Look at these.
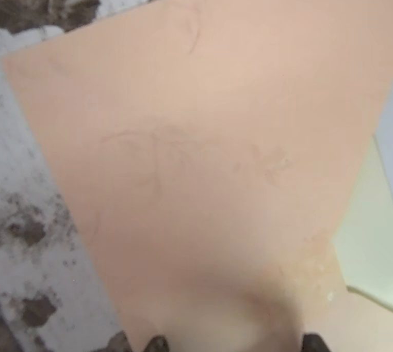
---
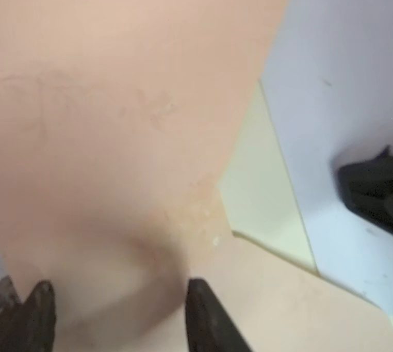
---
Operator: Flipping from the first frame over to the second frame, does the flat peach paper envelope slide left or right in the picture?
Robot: left
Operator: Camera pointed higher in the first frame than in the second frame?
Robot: yes
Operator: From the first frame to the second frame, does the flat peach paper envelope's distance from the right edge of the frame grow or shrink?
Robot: grow
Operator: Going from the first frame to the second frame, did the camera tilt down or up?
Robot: down
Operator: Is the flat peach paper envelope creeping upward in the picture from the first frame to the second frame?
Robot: yes
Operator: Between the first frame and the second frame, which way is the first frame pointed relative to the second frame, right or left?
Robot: left
